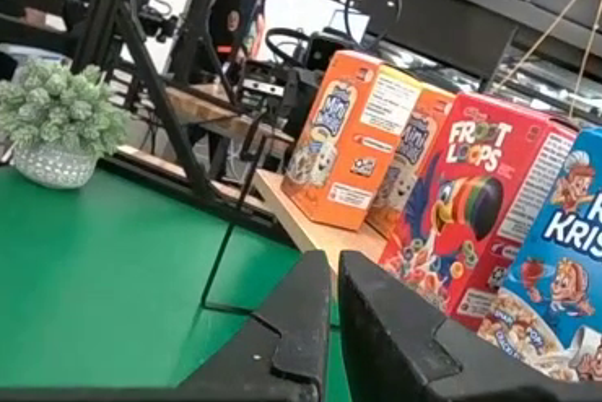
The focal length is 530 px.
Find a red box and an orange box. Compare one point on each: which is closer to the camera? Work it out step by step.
Red box: pixel (500, 150), depth ≈ 26.7 cm
Orange box: pixel (366, 100), depth ≈ 36.5 cm
Depths: 26.7 < 36.5
Closer to the camera: red box
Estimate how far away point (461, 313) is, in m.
0.269
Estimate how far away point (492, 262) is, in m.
0.262
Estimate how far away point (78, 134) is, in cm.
60.5
